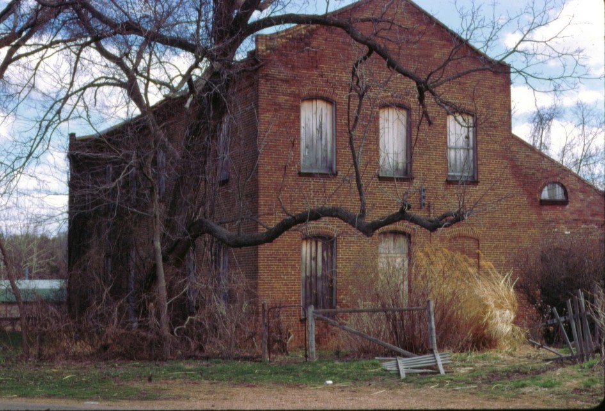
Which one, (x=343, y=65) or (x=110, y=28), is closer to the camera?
(x=110, y=28)

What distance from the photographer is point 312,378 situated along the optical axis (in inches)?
574

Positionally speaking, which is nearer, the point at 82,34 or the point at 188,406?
the point at 188,406

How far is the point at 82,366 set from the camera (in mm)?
17156

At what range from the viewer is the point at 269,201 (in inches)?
878

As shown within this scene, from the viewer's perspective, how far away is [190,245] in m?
20.4

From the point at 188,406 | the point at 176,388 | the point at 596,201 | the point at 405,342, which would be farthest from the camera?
the point at 596,201

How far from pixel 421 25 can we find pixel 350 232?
6.85 metres

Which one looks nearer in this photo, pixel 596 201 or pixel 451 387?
pixel 451 387

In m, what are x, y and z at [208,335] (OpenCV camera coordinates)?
(-2.18, 3.02, 18.50)

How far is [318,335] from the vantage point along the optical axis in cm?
2189

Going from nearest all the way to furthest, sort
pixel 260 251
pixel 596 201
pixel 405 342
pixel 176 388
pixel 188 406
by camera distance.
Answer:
1. pixel 188 406
2. pixel 176 388
3. pixel 405 342
4. pixel 260 251
5. pixel 596 201

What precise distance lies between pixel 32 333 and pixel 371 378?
28.7 ft

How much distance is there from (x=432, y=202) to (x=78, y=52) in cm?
1150

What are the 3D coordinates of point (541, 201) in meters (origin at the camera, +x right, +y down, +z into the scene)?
(7.82, -0.13, 26.17)

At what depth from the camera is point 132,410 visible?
10164 millimetres

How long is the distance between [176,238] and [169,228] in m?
1.14

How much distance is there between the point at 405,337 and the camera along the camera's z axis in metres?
17.0

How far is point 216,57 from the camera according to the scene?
61.4 feet

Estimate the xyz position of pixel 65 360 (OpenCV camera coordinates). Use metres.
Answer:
(-5.36, 3.52, 18.09)

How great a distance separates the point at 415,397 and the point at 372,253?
1120 cm

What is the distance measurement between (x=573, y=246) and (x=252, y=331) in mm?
9017

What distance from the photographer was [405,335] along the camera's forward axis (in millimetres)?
16984
